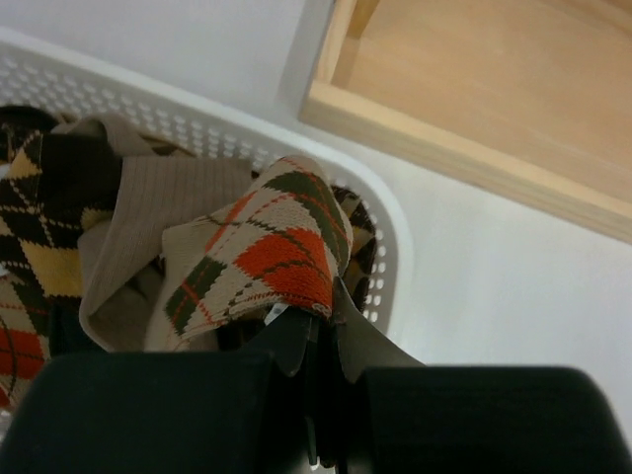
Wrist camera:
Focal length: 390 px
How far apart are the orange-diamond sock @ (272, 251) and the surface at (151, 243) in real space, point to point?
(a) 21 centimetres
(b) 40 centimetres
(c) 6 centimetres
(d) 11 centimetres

(d) 11 centimetres

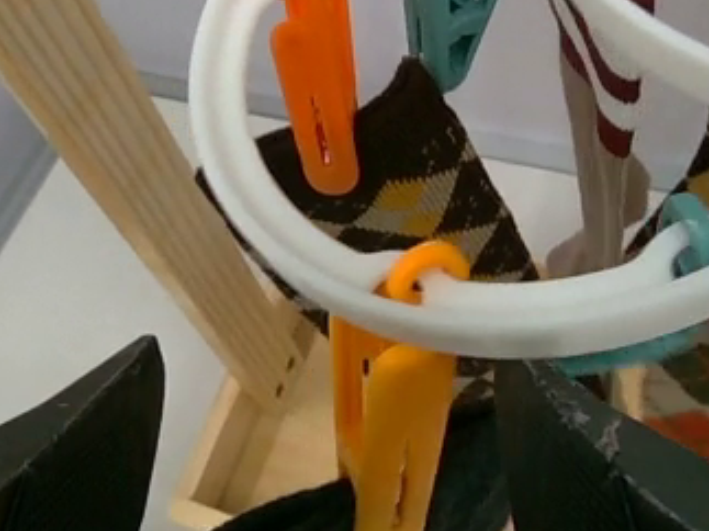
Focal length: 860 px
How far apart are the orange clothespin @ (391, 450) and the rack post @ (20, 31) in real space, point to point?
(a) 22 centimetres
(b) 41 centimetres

(a) 22 centimetres

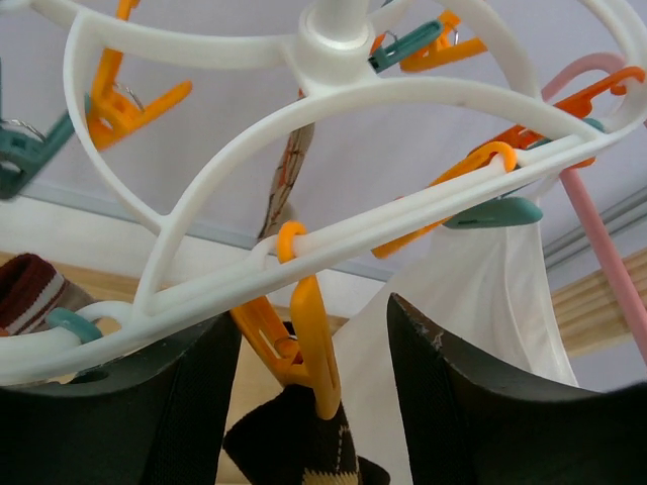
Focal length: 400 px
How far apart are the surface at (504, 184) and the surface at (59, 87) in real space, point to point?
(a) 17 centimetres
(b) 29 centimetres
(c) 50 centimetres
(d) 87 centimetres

(c) 50 centimetres

